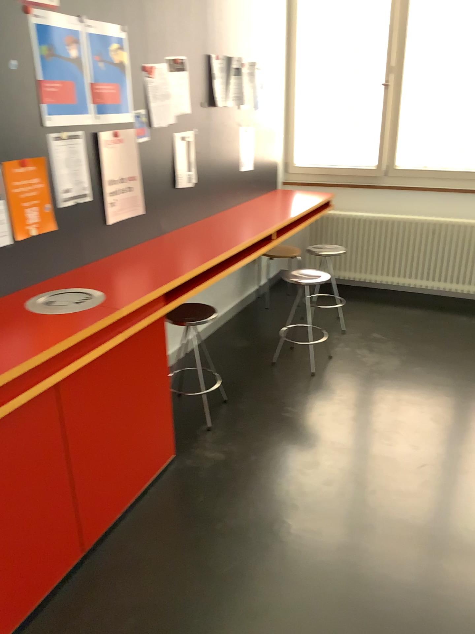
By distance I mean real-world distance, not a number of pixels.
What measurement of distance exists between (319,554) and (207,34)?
2.81 meters

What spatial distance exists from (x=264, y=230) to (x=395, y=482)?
63.2 inches

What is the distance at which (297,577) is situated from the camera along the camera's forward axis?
6.14 feet

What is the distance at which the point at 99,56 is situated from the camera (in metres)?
2.30

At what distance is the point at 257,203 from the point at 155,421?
6.77 ft

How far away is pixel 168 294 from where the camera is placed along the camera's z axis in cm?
223

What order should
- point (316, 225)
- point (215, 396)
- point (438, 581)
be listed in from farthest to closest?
point (316, 225), point (215, 396), point (438, 581)

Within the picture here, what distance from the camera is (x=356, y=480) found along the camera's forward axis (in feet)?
7.69

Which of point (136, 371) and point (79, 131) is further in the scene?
point (79, 131)

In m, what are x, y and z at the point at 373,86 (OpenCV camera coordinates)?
(1.14, -1.85, 4.36)

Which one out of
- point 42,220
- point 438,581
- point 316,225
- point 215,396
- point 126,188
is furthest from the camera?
point 316,225

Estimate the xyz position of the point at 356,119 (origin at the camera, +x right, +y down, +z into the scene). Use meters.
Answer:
(1.03, -1.65, 4.54)

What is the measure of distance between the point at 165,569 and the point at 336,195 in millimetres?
3513

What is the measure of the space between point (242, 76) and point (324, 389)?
2.17 m

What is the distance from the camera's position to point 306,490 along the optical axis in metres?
2.29

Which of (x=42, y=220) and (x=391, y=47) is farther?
(x=391, y=47)

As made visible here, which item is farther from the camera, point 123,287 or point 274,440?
point 274,440

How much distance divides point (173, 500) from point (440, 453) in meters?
1.28

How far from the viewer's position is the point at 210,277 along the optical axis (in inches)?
98.8

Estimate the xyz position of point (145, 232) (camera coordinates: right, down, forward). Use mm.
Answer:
(-481, -410, 2795)

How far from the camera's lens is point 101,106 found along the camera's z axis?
7.71 feet

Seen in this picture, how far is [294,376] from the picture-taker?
327cm

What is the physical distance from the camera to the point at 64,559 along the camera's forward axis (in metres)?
1.85
